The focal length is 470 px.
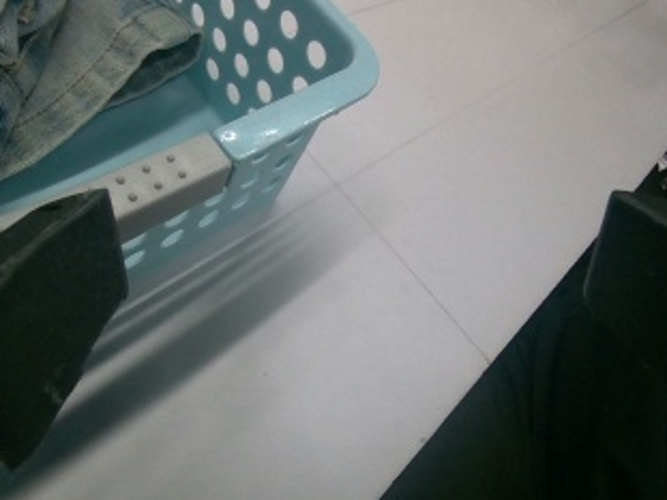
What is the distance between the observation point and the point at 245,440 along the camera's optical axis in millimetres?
154

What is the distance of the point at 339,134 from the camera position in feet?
0.773

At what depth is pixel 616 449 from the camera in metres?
0.239

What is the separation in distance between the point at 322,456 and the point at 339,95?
11.9 centimetres

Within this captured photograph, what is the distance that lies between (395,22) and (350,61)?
0.600ft

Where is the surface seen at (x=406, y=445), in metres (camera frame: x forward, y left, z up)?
(0.173, -0.027, -0.073)

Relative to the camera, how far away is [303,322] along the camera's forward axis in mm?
181

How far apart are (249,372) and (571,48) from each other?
357 millimetres

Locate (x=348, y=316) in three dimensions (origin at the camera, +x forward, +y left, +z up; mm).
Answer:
(190, -6, -27)

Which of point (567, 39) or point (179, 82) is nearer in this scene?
point (179, 82)

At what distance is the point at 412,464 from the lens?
175 mm

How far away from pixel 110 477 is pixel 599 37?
457 mm

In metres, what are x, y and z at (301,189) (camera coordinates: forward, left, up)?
(0.211, 0.015, 0.027)

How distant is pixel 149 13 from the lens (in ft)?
0.577

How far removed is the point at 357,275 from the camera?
0.658ft

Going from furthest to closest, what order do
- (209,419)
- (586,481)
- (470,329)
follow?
(586,481), (470,329), (209,419)

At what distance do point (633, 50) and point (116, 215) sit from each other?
0.468 metres

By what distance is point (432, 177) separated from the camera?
0.805 feet

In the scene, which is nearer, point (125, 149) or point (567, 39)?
point (125, 149)

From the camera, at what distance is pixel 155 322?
0.162 metres

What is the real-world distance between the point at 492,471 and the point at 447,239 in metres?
0.129

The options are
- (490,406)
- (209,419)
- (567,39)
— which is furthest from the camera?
(567,39)

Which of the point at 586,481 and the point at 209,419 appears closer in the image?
the point at 209,419
